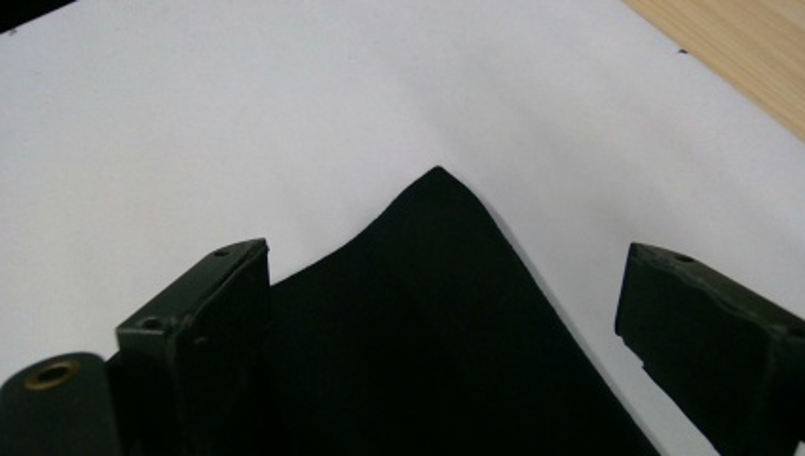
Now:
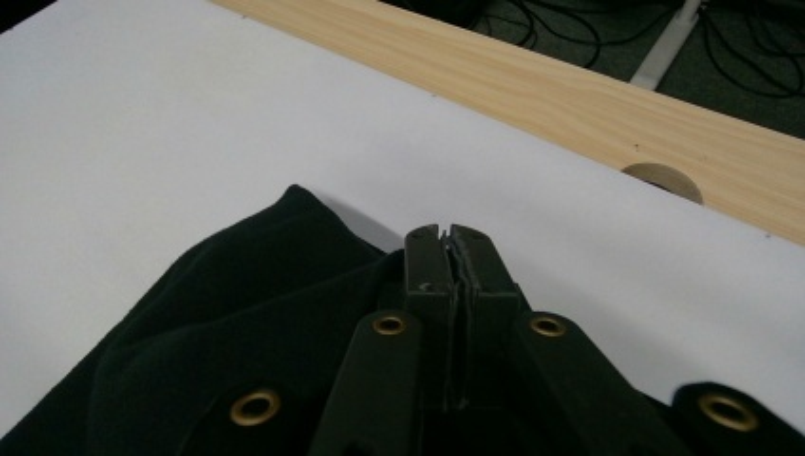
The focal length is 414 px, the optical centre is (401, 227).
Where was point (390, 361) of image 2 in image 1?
on the gripper
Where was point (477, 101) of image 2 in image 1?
out of view
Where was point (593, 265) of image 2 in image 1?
out of view
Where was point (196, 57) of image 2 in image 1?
[583, 130]
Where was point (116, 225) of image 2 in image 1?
out of view
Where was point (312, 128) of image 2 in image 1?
out of view
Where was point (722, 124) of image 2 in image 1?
out of view
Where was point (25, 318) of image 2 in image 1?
out of view
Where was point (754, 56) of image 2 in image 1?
out of view
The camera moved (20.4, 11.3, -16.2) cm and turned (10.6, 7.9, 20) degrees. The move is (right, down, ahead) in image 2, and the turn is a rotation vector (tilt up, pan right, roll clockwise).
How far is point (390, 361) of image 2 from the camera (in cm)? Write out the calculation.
Match in image 1: it moves with the camera, so can't triangulate
Depth by eye ≈ 6.1 cm
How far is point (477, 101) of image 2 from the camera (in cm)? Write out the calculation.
Match in image 1: out of view, so can't triangulate
Depth by eye ≈ 30.2 cm
